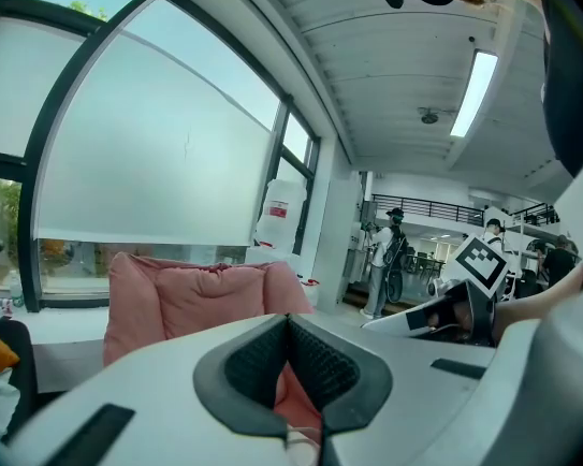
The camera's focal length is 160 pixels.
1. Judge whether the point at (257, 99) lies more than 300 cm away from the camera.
no
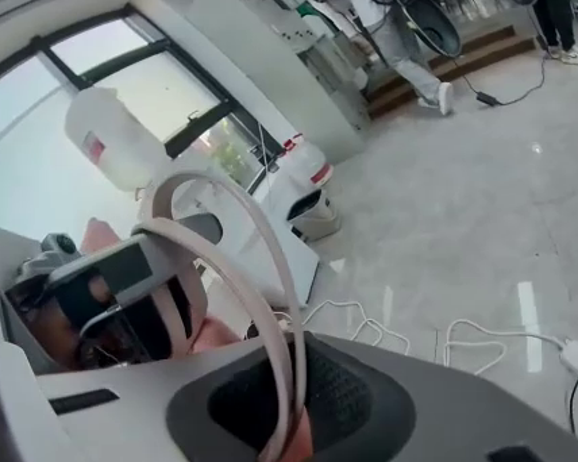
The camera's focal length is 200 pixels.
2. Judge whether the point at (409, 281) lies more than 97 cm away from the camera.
no
